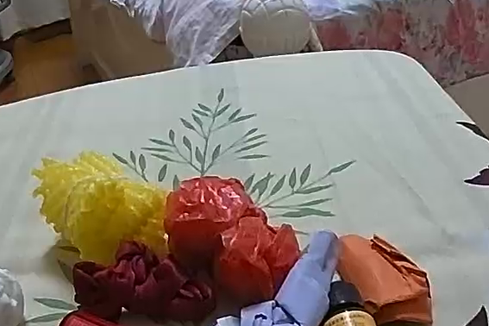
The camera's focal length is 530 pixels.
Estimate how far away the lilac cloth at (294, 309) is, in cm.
21.9
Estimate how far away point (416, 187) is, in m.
0.319
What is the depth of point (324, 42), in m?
0.738
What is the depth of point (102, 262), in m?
0.243
